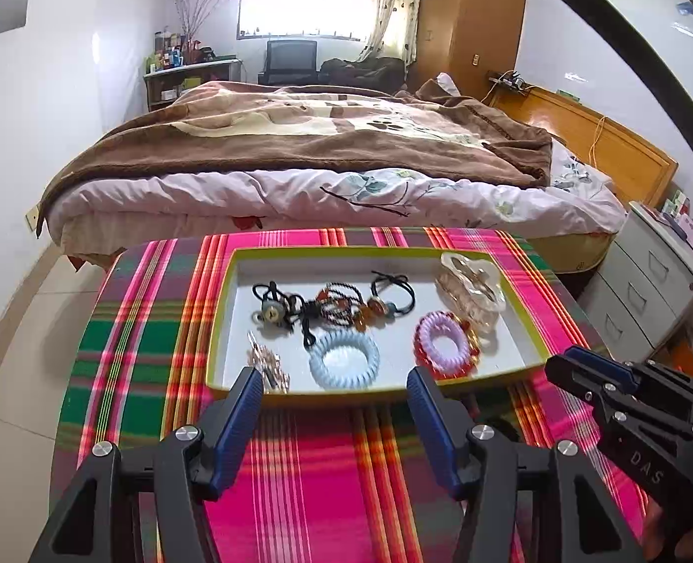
nearer to lens (the spot at pixel 398,332 / the spot at pixel 134,459) ... The spot at pixel 134,459
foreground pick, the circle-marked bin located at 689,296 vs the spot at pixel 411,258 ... Not in frame
the bed located at 316,184 farther than the spot at pixel 453,374 by ... 14.4 inches
distance from camera to the green-rimmed white tray located at 219,333 ... 8.7 inches
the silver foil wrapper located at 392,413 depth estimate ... No silver foil wrapper visible
spatial distance the spot at pixel 236,144 to the spot at pixel 229,537 ... 31.4 inches
plaid-covered table in frame ... Yes
